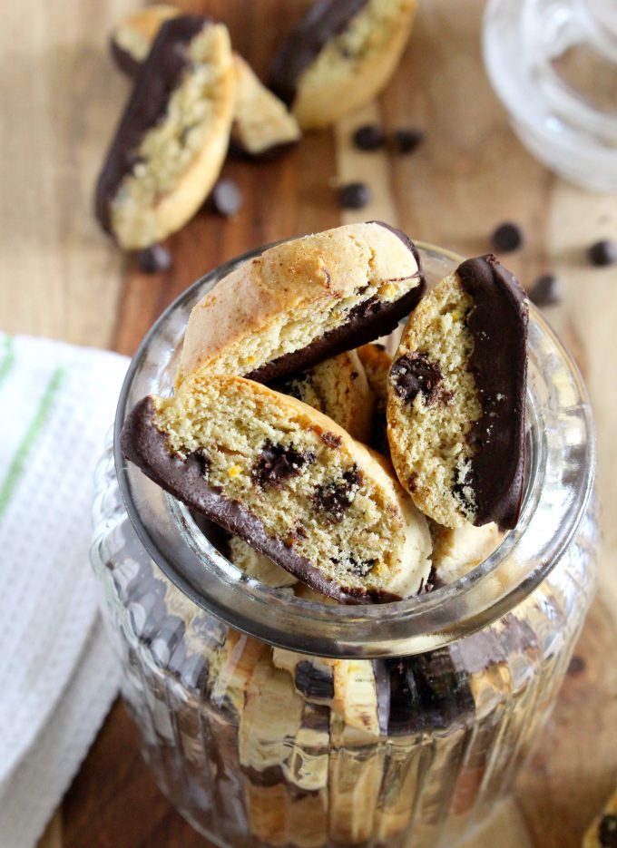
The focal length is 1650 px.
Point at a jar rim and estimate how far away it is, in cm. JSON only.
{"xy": [408, 615], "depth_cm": 39.1}
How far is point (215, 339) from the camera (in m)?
0.386
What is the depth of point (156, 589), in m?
0.446
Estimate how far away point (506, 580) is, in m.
0.401
